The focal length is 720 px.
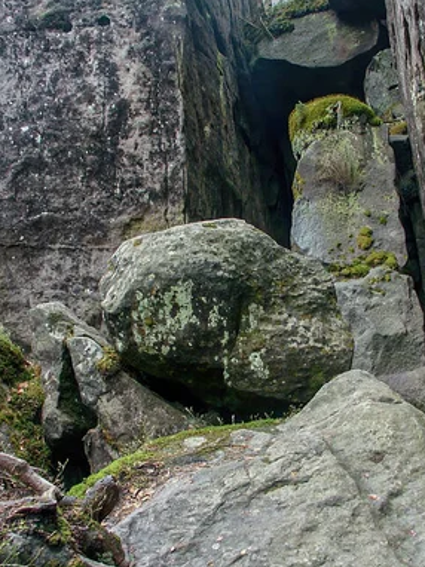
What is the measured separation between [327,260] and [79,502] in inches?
269

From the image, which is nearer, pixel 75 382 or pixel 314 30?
pixel 75 382

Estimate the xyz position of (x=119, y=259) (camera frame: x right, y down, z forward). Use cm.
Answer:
(-93, -25, 724)

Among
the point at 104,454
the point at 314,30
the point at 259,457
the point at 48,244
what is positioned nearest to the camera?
the point at 259,457

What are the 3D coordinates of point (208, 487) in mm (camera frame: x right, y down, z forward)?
(-25, 1451, 5083)

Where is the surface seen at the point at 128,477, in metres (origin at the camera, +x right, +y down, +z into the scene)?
(-0.64, 1.47, 5.47)

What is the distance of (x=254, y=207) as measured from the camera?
13.8 m

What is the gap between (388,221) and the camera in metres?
9.99

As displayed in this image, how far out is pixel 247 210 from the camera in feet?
43.4

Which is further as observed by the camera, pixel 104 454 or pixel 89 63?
pixel 89 63

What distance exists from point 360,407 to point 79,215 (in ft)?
20.8

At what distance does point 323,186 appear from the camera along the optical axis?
10665mm

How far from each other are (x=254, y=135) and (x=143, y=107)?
13.7 feet

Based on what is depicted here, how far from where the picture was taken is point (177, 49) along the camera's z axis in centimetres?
1137

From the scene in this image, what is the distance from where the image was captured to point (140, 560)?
449 centimetres

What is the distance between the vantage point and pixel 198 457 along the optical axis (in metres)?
5.66

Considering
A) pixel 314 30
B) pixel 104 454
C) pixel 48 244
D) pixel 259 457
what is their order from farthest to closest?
pixel 314 30
pixel 48 244
pixel 104 454
pixel 259 457

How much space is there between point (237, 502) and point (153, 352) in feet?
6.67

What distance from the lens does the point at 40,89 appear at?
11.3 m

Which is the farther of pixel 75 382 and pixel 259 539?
pixel 75 382

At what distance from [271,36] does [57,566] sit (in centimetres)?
1356

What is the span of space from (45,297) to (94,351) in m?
3.68

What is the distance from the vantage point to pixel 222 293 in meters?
6.65
